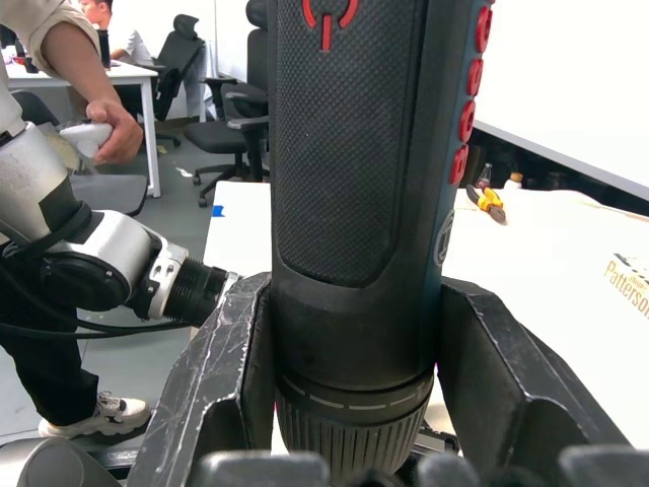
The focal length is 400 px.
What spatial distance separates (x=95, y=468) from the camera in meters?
0.389

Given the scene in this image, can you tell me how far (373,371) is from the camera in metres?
0.077

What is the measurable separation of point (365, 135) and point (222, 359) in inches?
1.63

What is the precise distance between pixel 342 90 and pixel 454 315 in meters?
0.047

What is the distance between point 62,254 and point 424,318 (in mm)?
298

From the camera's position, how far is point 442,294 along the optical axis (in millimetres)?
83

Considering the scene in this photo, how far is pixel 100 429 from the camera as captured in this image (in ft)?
3.368

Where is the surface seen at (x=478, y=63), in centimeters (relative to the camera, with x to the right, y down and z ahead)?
(2.4, -2.8, 6.4)

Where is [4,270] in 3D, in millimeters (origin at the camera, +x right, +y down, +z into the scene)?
(-247, 23, 300)

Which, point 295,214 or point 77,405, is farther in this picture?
point 77,405

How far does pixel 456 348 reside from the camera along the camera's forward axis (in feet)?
0.256

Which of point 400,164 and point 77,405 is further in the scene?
point 77,405

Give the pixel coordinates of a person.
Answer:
(71,41)

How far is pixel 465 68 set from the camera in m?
0.062

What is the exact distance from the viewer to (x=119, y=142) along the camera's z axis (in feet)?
1.818

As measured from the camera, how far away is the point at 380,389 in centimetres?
7.9

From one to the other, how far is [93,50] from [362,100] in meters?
0.714

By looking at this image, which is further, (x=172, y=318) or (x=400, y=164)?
(x=172, y=318)
